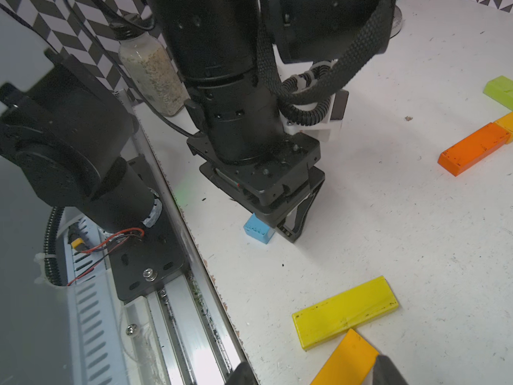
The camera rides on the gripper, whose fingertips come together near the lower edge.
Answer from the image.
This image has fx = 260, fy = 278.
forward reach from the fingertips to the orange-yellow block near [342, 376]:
6.5cm
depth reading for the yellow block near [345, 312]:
21.9cm
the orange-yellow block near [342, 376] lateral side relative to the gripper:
right
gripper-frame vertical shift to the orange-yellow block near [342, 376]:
9.3cm down
